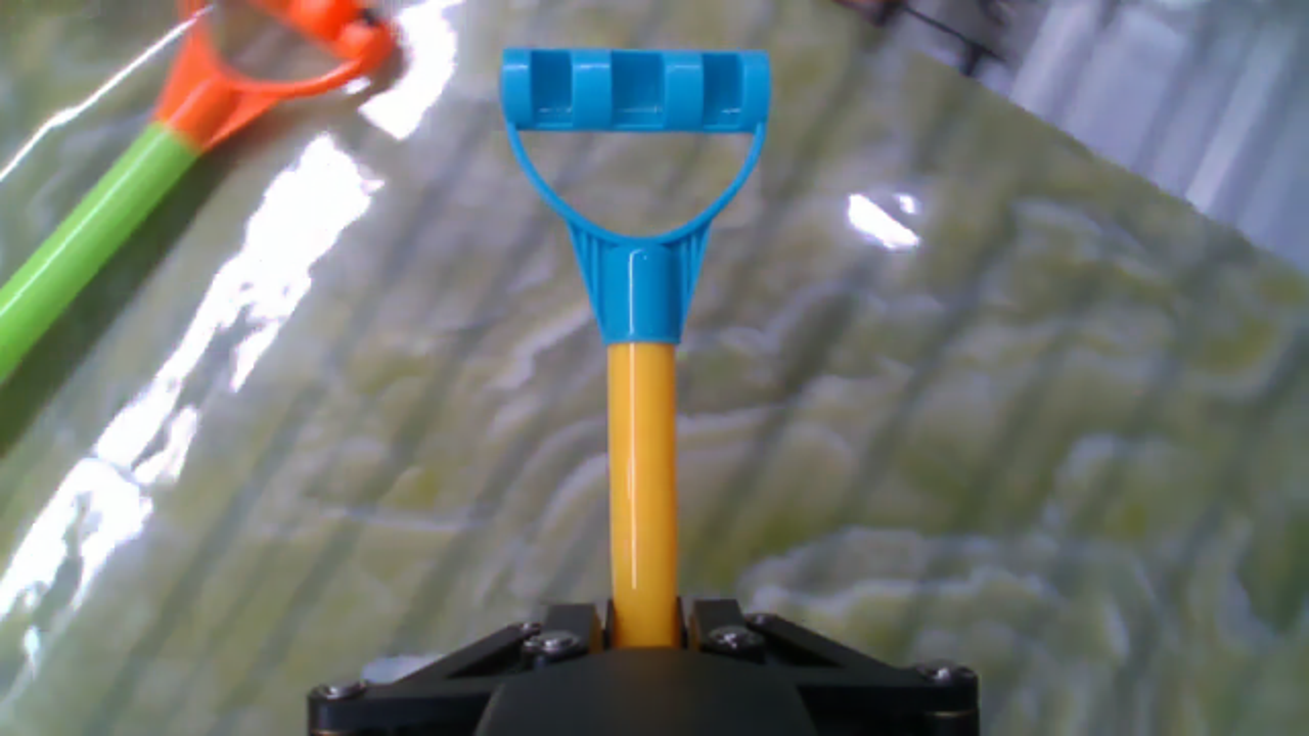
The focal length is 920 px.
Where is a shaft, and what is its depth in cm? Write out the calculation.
Location: (643, 471)
Edge pixels: (611, 496), (676, 495)
Size in the image = √((676 - 611)² + (496 - 495)²) = 65 px
Real size ≈ 1.1 cm
Distance = focal length · real size / size in the image = 920 · 1.1 / 65 = 15.6 cm
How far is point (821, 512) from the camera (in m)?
0.35
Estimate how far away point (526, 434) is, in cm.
35.7
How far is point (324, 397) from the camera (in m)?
0.36
